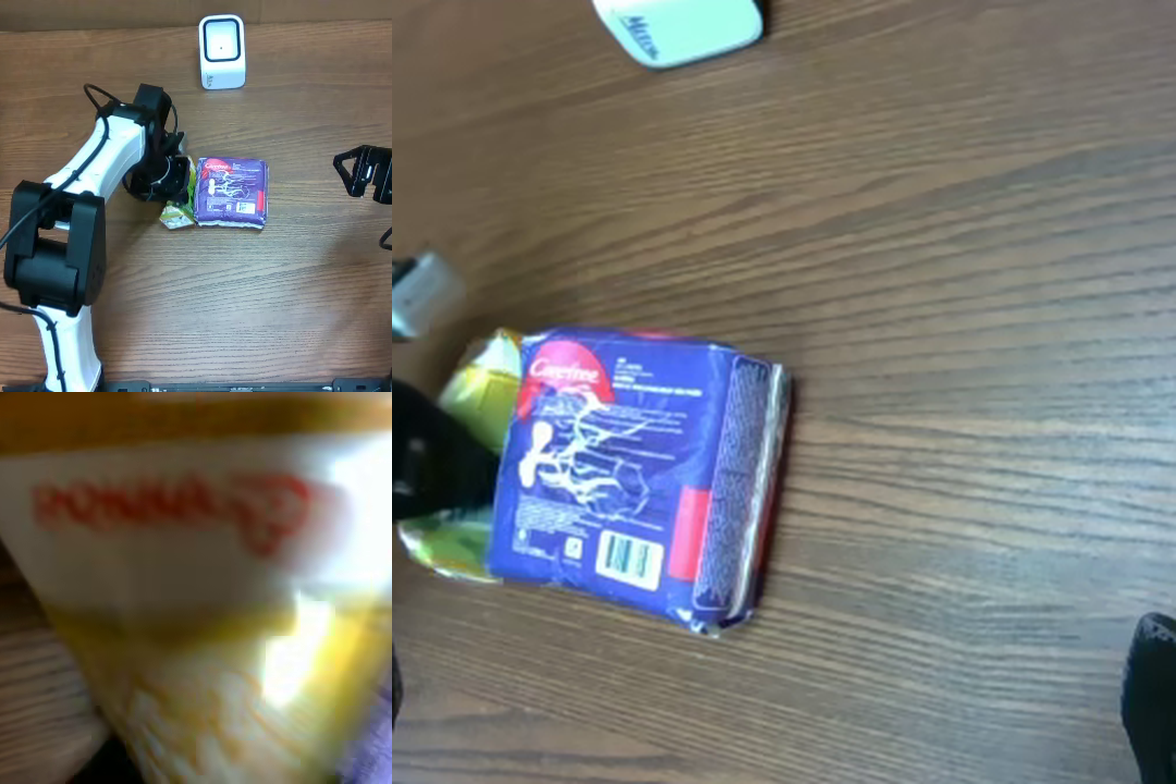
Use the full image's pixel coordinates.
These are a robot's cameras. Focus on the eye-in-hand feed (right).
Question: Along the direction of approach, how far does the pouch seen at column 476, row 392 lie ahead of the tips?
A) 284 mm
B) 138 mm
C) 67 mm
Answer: A) 284 mm

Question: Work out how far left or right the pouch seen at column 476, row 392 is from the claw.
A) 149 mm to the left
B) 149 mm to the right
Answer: A) 149 mm to the left

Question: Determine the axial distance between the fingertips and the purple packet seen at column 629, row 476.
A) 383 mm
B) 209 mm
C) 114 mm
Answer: B) 209 mm

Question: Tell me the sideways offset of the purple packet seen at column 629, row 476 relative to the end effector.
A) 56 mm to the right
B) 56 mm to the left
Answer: B) 56 mm to the left

